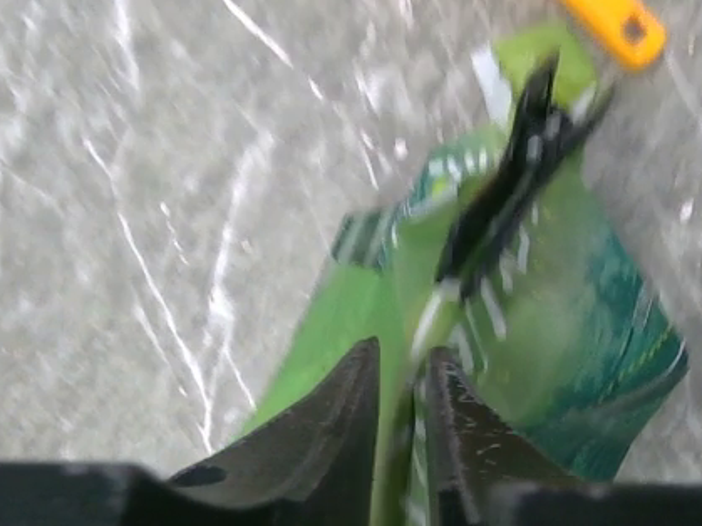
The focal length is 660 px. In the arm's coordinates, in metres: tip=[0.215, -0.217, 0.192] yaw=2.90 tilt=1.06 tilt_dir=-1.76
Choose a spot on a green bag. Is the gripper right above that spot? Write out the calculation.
Green bag: pixel (563, 342)
Spot straight below the gripper: (453, 378)
Offset right in the image ≈ 0.041 m
Offset up in the image ≈ 0.007 m
Image right, in the arm's axes = (cos(yaw), sin(yaw)) = (cos(2.90), sin(2.90)) = (-0.971, 0.239)
Image up, in the arm's axes = (-sin(yaw), cos(yaw)) = (-0.239, -0.971)
Move = offset right × image right + offset up × image up = 0.041 × (-0.971, 0.239) + 0.007 × (-0.239, -0.971) = (-0.041, 0.003) m
New position = tip + move = (0.215, -0.217) + (-0.041, 0.003) = (0.174, -0.214) m
Length of the move = √((-0.041)² + 0.003²) = 0.041 m
Lined up (within 0.02 m)? 0.041 ≥ 0.02, so no
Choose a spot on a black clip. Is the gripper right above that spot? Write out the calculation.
Black clip: pixel (501, 216)
Spot straight below the gripper: (453, 378)
Offset right in the image ≈ 0.022 m
Offset up in the image ≈ 0.043 m
Image right, in the arm's axes = (cos(yaw), sin(yaw)) = (cos(2.90), sin(2.90)) = (-0.971, 0.239)
Image up, in the arm's axes = (-sin(yaw), cos(yaw)) = (-0.239, -0.971)
Move = offset right × image right + offset up × image up = 0.022 × (-0.971, 0.239) + 0.043 × (-0.239, -0.971) = (-0.032, -0.036) m
New position = tip + move = (0.215, -0.217) + (-0.032, -0.036) = (0.183, -0.253) m
Length of the move = √((-0.032)² + (-0.036)²) = 0.048 m
Lined up (within 0.02 m)? 0.048 ≥ 0.02, so no
